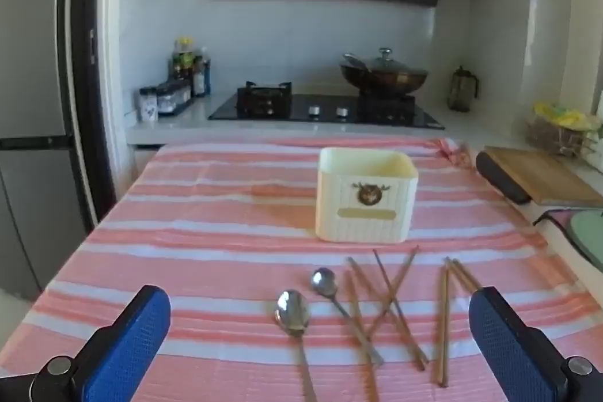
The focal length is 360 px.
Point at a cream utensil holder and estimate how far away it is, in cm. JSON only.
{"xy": [364, 203], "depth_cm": 56.3}
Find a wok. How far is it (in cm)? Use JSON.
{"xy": [386, 78], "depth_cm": 110.2}
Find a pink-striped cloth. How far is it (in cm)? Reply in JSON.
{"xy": [217, 220], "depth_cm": 63.4}
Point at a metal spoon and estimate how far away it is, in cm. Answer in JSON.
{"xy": [291, 314], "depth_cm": 41.8}
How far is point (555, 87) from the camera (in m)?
1.013
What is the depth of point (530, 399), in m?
0.064
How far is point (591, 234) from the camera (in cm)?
49.2
